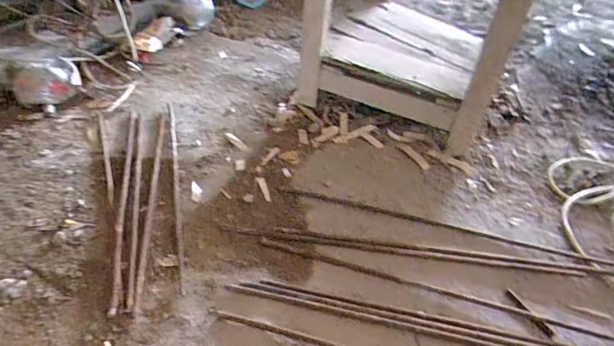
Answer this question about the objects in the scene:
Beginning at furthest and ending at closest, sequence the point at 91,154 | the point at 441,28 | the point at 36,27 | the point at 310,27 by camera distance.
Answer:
the point at 441,28 → the point at 36,27 → the point at 310,27 → the point at 91,154

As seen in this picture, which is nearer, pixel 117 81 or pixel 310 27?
pixel 310 27

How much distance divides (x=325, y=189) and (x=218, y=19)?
92.3 cm

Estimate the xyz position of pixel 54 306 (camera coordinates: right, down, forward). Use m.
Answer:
(-0.387, 0.204, 0.611)

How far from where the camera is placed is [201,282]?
2.149ft

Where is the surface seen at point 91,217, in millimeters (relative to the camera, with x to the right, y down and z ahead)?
(-402, 82, 744)

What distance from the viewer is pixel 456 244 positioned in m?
0.750

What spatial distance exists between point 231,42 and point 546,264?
3.635ft

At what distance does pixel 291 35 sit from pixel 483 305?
113.8 centimetres

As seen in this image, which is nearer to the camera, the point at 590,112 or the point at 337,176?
the point at 337,176

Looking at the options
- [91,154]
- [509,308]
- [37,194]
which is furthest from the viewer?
[91,154]

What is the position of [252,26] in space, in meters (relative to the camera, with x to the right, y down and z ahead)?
(-0.199, -0.536, 1.465)

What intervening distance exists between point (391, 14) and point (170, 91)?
759mm

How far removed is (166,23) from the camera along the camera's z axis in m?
1.277

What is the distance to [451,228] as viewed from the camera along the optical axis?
0.775 m

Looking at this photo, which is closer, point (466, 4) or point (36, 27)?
point (36, 27)

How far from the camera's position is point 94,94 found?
1033mm

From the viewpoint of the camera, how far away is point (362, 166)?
3.034ft

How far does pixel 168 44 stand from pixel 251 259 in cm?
86.6

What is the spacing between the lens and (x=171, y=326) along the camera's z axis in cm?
59.5

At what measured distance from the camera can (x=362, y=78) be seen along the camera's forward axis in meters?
0.996

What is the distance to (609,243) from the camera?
0.773 meters

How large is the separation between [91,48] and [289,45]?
61.5 cm
